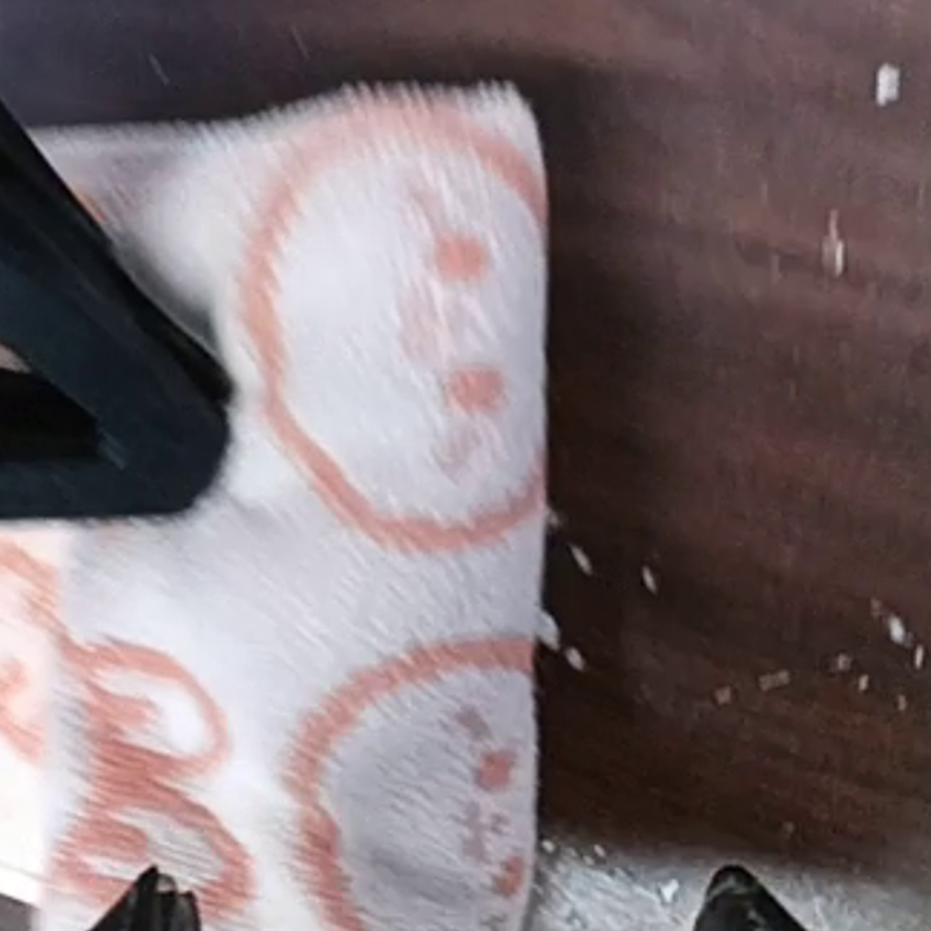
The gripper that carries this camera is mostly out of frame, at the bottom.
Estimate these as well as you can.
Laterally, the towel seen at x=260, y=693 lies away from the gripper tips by 2.1 cm to the left.
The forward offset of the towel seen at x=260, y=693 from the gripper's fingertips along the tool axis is 2.4 cm.
